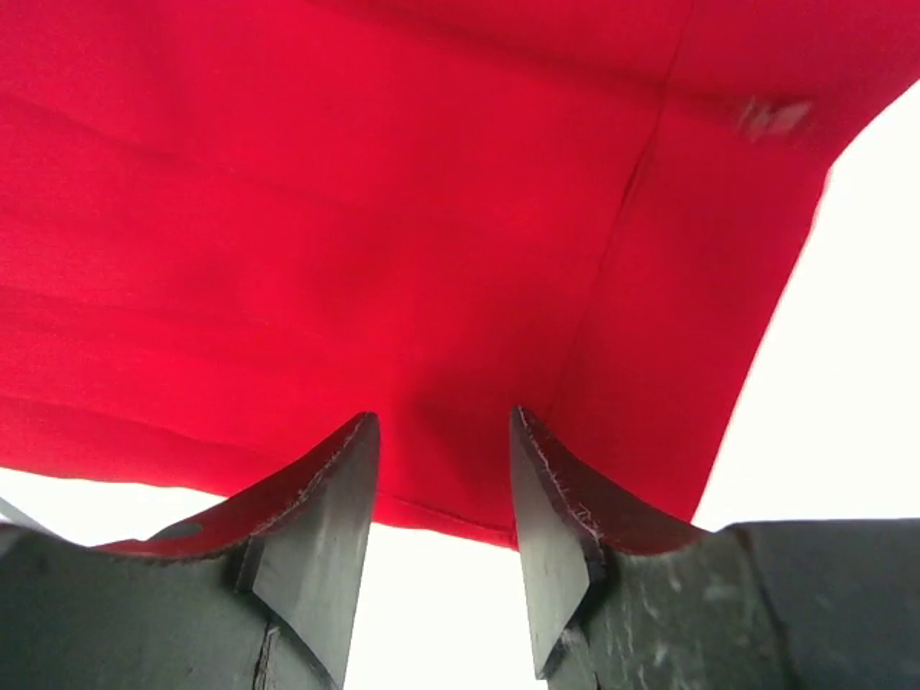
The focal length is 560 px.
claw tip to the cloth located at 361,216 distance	5.9 centimetres
